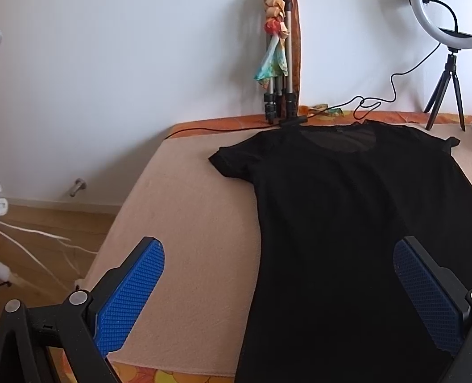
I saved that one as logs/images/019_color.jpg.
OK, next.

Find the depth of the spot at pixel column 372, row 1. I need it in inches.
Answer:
18.6 in
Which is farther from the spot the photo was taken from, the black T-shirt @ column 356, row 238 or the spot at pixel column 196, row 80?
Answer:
the spot at pixel column 196, row 80
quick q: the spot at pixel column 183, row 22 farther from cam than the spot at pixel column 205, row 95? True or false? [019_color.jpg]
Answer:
false
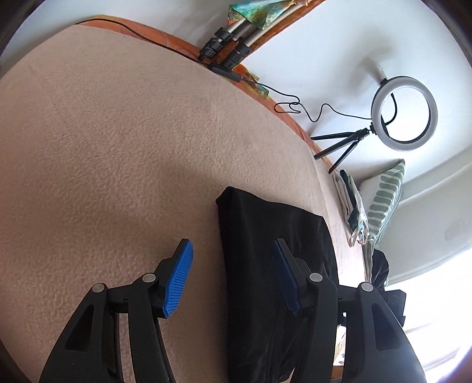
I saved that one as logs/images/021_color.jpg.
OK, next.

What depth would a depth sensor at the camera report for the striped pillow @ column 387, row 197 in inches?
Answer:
28.4 in
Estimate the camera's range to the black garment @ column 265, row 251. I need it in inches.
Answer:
6.6 in
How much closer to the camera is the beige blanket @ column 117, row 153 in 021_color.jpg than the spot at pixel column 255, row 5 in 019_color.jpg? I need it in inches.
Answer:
16.0 in
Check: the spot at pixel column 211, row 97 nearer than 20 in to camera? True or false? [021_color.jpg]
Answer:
true
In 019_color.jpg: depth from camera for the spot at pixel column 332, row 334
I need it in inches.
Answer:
9.3 in
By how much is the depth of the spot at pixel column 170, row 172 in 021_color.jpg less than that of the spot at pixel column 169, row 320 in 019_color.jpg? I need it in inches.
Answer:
5.5 in
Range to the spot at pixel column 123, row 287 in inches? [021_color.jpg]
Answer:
2.7 in
